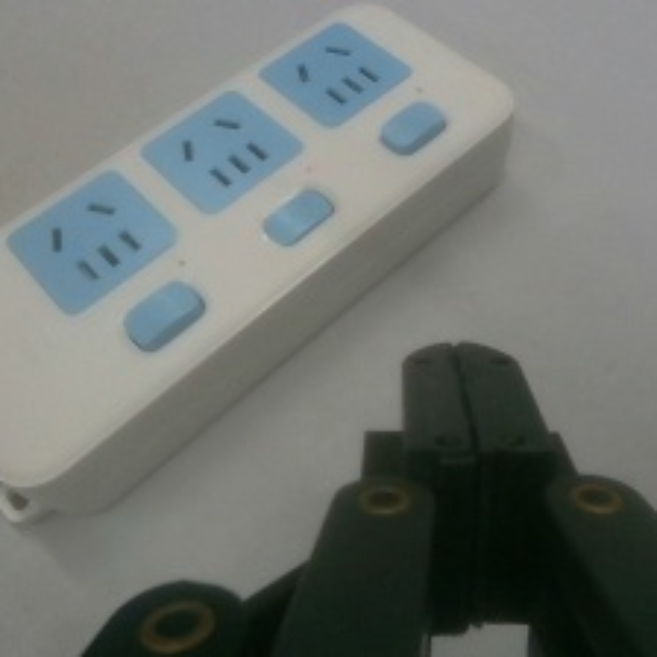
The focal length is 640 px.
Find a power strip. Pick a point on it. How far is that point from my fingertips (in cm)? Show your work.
Where the fingertips would meet: pixel (448, 388), depth ≈ 11.2 cm
Power strip: pixel (107, 321), depth ≈ 15.3 cm
Forward = object depth - fingertip depth = 15.3 - 11.2 = 4.1 cm
Right of the fingertips ≈ -7.9 cm
Down from the fingertips ≈ -1.4 cm
Distance = sqrt(forward^2 + right^2 + down^2) = sqrt(4.1^2 + (-7.9)^2 + (-1.4)^2) = 9.0 cm
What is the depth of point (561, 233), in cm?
19.8
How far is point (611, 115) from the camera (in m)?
0.219
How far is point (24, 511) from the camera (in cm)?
15.7
